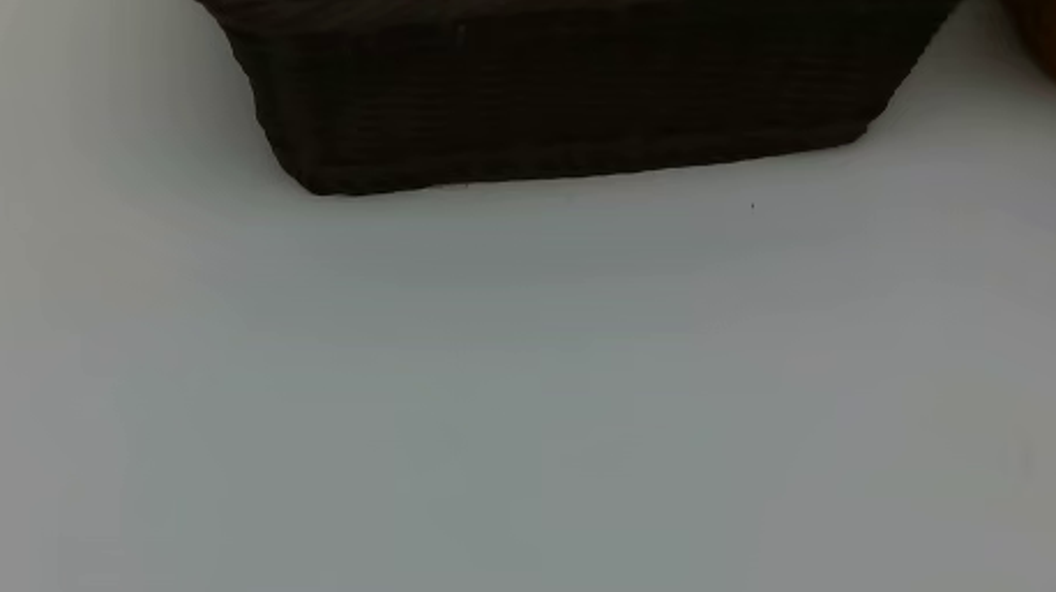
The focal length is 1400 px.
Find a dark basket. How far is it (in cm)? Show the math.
Pixel: (704, 58)
Edges: (234, 50), (921, 50)
Apparent size = 921 - 234 = 687 px
Real size ~ 24.5 cm
Depth = focal length * real size / apparent size = 1400 * 24.5 / 687 = 49.9 cm
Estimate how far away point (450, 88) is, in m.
0.489
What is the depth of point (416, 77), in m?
0.481
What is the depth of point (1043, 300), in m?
0.503
